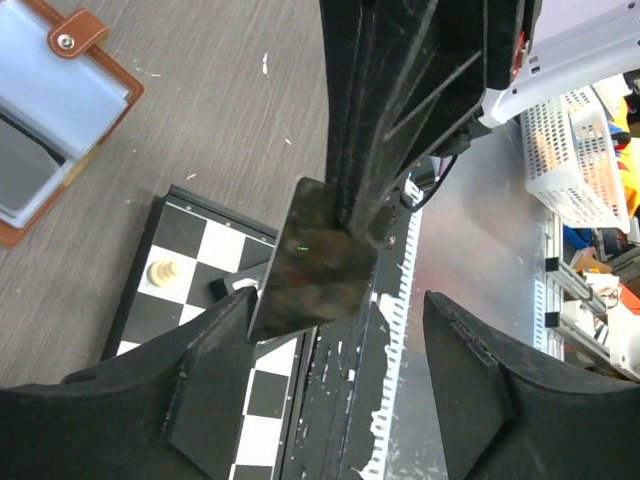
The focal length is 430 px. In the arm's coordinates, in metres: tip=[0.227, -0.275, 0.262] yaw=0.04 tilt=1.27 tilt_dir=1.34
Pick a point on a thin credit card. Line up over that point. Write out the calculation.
Thin credit card: pixel (315, 287)
Where the gripper would land: (322, 297)
Offset right in the picture ≈ -0.004 m
Offset up in the picture ≈ 0.003 m
Picture right, in the arm's axes = (cos(yaw), sin(yaw)) = (cos(0.04), sin(0.04)) = (0.999, 0.040)
Picture up, in the arm's axes = (-sin(yaw), cos(yaw)) = (-0.040, 0.999)
Move = offset right * picture right + offset up * picture up = -0.004 * (0.999, 0.040) + 0.003 * (-0.040, 0.999) = (-0.004, 0.003) m
Goal = tip + move = (0.227, -0.275) + (-0.004, 0.003) = (0.223, -0.272) m
Distance to move = sqrt((-0.004)^2 + 0.003^2) = 0.005 m
Lined up already (within 0.02 m)? 0.005 < 0.02, so yes
